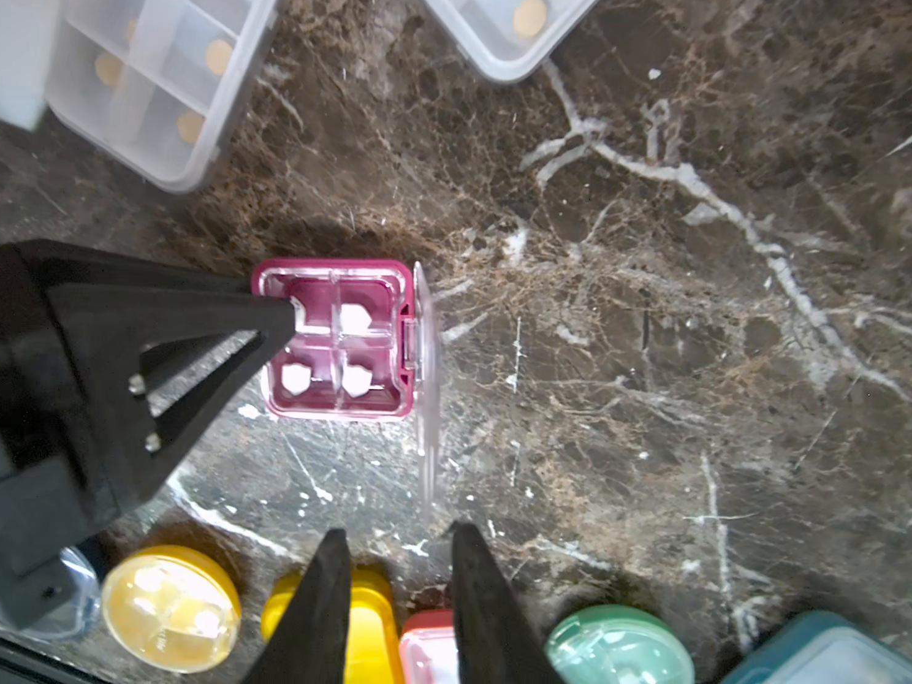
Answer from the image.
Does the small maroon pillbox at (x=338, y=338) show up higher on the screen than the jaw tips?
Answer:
Yes.
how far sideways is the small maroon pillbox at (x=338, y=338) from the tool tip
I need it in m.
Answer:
Just about 0.029 m left.
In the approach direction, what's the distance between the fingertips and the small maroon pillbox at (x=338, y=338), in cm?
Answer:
9.6 cm along the approach axis.
